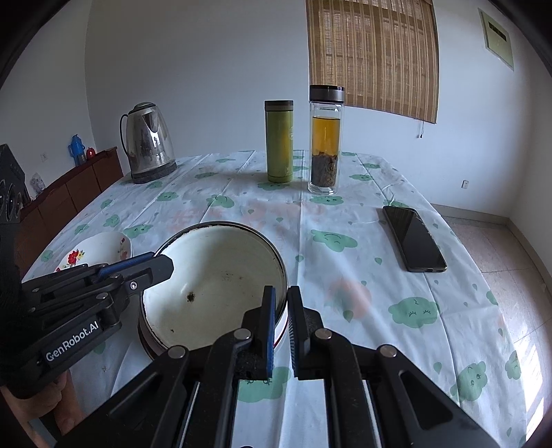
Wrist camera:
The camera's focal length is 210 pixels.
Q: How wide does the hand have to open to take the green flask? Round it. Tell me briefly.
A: Close to 6 centimetres.
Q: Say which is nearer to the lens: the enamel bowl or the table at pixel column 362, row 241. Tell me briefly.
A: Going with the enamel bowl.
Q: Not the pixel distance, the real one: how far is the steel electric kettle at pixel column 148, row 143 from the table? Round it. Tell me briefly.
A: Roughly 62 centimetres.
